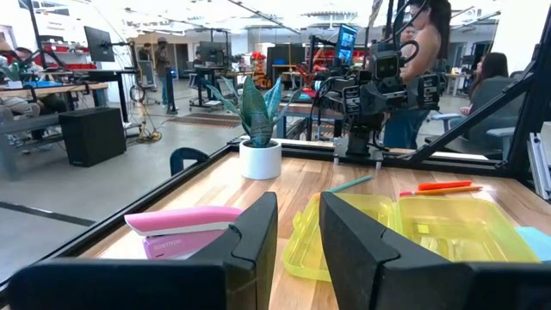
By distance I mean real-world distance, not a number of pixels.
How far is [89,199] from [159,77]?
284.2cm

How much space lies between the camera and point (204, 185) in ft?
1.97

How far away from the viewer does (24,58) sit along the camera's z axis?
299.2 centimetres

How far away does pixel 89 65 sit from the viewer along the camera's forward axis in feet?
11.50

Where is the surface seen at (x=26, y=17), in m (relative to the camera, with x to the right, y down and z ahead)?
(-3.119, -1.737, 3.437)

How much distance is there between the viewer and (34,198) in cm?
222.2

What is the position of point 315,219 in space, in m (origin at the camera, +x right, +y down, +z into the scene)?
(0.064, 0.104, 0.473)

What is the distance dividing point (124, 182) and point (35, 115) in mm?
1423

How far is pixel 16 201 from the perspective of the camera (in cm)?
217.2

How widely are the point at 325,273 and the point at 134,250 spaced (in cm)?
26.2

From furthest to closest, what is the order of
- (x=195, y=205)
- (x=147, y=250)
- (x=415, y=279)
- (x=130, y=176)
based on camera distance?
(x=130, y=176), (x=195, y=205), (x=147, y=250), (x=415, y=279)

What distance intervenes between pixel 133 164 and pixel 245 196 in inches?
112.79

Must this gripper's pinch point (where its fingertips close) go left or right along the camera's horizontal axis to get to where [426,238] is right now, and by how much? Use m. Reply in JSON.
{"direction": "right", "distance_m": 0.215}

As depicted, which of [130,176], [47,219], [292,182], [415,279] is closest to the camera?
[415,279]

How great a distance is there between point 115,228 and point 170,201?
0.369 ft

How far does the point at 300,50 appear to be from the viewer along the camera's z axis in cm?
332.3

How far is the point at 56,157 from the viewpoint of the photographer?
10.443ft

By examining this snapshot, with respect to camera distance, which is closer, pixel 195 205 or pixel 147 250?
pixel 147 250

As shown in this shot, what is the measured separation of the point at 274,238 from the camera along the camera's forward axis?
8.8 centimetres

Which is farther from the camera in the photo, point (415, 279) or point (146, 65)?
point (146, 65)

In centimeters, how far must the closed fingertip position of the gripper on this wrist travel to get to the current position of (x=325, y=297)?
25.0

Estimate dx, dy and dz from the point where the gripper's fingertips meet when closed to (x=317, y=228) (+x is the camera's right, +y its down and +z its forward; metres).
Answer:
(0.054, 0.095, 0.338)

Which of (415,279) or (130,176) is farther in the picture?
(130,176)

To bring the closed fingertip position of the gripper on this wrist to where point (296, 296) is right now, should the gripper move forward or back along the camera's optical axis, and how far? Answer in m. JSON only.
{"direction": "forward", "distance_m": 0.204}

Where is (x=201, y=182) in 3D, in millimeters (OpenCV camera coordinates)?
(-165, 56, 610)

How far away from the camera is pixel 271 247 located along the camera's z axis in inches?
3.30

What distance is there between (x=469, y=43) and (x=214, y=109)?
4.29 metres
